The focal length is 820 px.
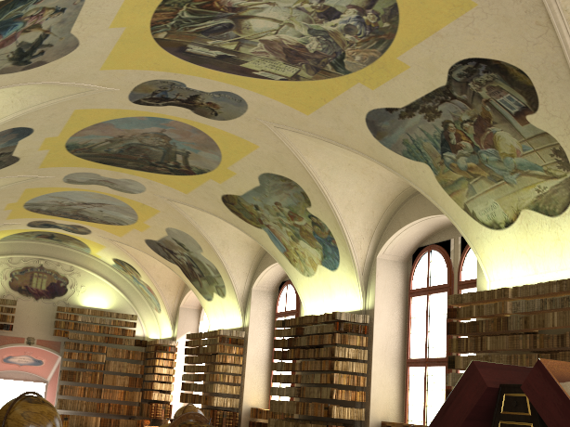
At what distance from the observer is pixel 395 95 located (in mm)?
14555

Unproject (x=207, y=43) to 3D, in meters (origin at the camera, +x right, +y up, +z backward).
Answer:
(-1.33, 2.93, -14.03)

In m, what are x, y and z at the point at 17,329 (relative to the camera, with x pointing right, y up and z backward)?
(-11.00, -4.79, -33.18)

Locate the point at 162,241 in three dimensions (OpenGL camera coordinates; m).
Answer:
(-4.28, -0.99, -28.65)

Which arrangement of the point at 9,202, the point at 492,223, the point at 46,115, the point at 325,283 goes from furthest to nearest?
the point at 9,202, the point at 325,283, the point at 46,115, the point at 492,223

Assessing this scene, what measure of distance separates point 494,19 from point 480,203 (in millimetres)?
4464

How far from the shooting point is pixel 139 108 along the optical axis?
17363mm

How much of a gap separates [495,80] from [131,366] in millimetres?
24686

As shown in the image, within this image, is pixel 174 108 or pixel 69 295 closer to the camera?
pixel 174 108

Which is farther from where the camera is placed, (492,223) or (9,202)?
(9,202)

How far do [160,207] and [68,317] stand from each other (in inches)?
411

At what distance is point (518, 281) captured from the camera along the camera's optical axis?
600 inches

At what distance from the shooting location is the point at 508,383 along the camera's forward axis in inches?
240

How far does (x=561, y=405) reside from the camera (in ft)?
17.4

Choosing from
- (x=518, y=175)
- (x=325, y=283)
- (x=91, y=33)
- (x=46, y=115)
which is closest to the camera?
(x=91, y=33)

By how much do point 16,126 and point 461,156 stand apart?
904 centimetres

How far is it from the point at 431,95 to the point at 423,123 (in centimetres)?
91

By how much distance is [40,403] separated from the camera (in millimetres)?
10436

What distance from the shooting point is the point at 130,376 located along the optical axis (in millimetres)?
34832

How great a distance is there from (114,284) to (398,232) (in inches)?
742

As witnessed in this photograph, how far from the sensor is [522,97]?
42.7 ft

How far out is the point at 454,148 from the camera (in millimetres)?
14992
